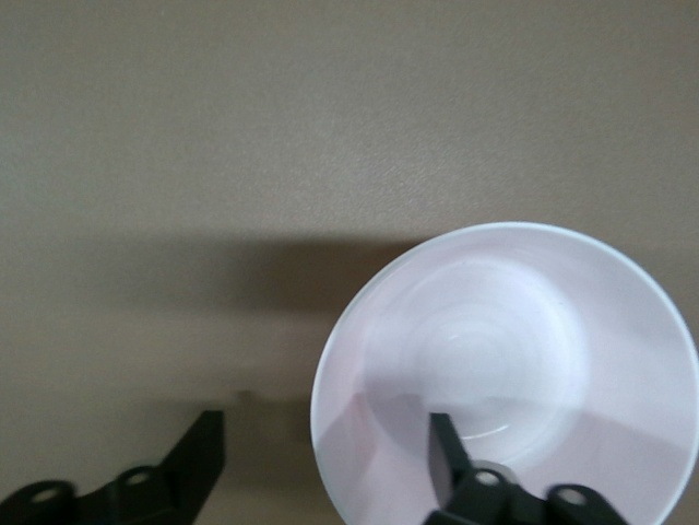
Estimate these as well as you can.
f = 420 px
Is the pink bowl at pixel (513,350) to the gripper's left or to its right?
Right.
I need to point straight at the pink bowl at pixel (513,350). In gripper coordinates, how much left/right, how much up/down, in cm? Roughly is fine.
Right: 8cm and up: 3cm.
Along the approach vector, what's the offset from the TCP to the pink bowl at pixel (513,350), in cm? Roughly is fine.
About 1cm.
